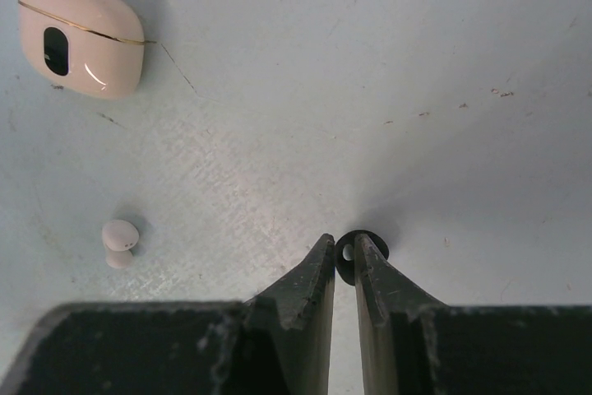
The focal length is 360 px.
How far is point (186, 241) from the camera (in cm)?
19.1
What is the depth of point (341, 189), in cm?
16.2
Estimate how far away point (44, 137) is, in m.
0.192
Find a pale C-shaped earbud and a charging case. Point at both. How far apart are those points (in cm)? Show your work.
Pale C-shaped earbud: at (120, 234), depth ≈ 18.7 cm
Charging case: at (81, 34), depth ≈ 14.3 cm
Gap across the image ≈ 8.7 cm
Depth gap = 18.7 − 14.3 = 4.4 cm
Straight-line distance = √(gap across the image² + depth gap²) = √(8.7² + 4.4²) = 9.7 cm
